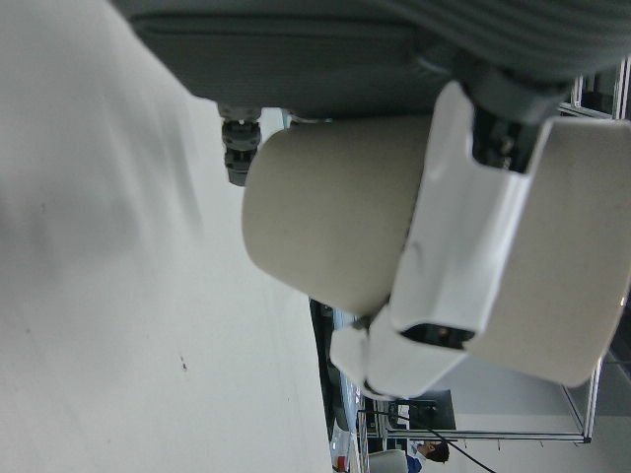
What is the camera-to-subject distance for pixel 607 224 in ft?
0.285

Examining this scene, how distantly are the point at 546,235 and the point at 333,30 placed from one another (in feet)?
0.184

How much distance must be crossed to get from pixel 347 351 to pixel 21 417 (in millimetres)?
125

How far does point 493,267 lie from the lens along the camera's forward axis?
7.9 cm

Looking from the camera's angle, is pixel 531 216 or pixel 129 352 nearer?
pixel 531 216

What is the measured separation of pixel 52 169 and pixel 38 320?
60mm

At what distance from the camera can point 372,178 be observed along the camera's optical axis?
0.348 ft

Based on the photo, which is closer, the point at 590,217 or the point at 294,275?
the point at 590,217

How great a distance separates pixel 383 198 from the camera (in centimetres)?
10.4

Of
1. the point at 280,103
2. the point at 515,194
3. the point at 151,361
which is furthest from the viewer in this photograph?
the point at 151,361

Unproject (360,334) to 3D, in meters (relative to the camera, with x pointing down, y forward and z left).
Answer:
(0.025, 0.114, -0.011)

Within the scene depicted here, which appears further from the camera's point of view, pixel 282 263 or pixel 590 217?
pixel 282 263

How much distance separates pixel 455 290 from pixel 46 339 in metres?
0.163

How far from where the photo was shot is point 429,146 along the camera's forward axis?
8.2cm

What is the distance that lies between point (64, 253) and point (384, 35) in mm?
167

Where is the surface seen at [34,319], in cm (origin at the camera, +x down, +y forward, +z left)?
(3.2, 17.0, 10.6)

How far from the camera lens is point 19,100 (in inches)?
6.67

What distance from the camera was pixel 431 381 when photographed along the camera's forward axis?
3.88 inches

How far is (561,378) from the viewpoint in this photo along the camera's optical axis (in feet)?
0.311

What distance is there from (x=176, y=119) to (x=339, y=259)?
0.702ft

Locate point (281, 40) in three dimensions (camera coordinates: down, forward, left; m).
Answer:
(-0.032, 0.075, 0.006)

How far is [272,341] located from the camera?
45.0cm

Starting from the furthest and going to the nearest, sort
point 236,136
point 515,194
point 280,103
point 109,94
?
point 109,94, point 236,136, point 280,103, point 515,194
